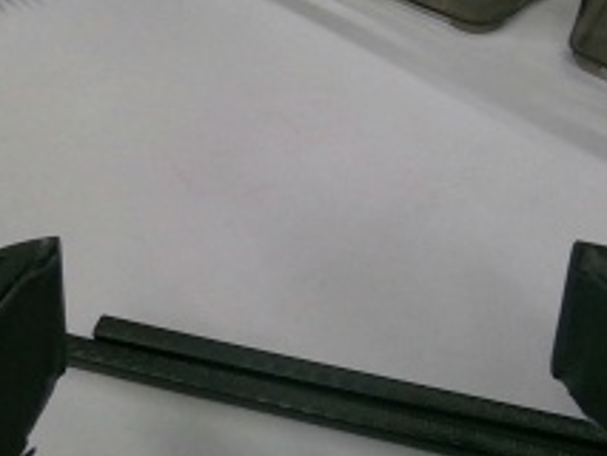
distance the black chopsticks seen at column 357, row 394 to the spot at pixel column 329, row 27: 0.146 m
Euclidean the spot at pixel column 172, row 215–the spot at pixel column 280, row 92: 0.060 m
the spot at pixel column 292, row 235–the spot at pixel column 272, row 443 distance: 0.057 m
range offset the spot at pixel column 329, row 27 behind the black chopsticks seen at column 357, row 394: 0.096 m
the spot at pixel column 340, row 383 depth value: 0.136 m
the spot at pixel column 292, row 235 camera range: 0.167 m
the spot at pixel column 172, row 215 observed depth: 0.175 m
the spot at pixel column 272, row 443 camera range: 0.130 m
